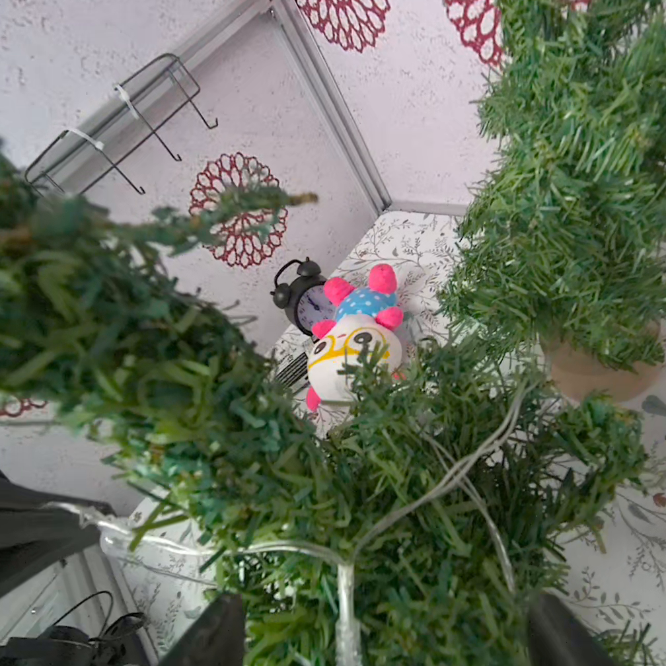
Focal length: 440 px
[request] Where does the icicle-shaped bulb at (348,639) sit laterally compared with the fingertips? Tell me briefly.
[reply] Roughly 1.1 cm left.
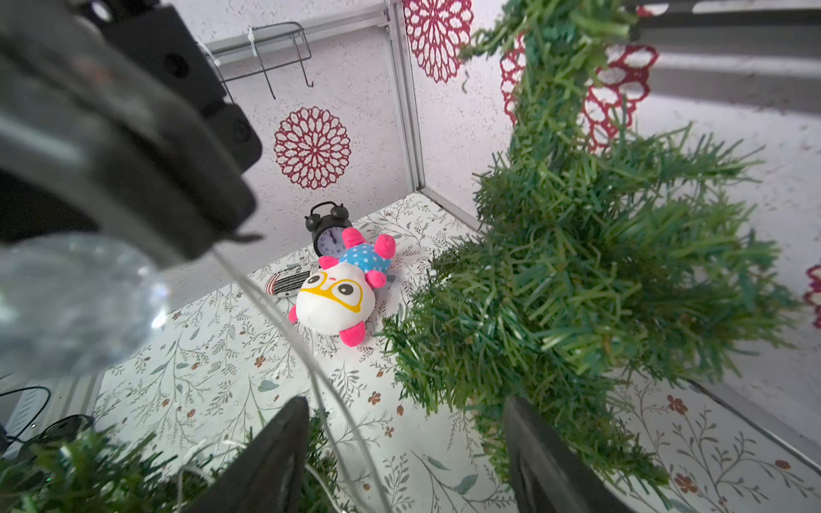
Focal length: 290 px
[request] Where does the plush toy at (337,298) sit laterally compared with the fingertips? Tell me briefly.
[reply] Roughly 10.8 cm left.
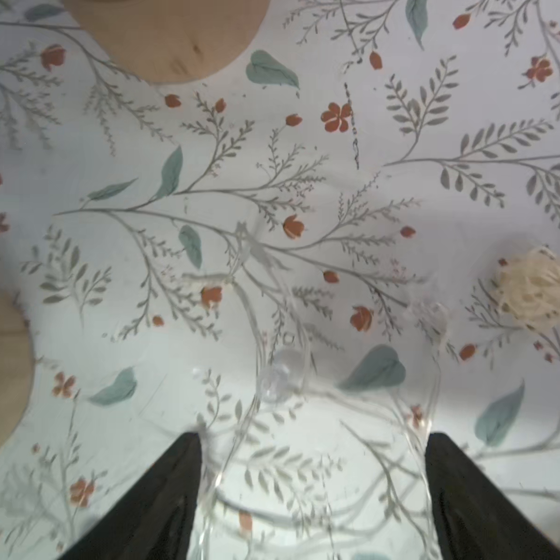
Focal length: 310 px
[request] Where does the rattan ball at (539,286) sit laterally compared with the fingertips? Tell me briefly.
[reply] Roughly 9.8 cm right.
